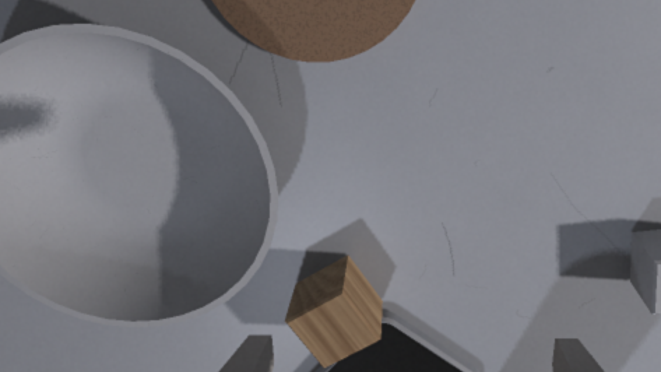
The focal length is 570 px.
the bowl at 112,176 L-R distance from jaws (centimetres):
left by 12.8
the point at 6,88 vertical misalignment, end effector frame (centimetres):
up by 3.8
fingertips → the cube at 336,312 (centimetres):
11.1
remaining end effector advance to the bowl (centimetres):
11.3
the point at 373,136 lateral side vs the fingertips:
left
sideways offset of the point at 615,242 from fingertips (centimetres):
right by 9.2
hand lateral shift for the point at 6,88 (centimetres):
left by 15.0
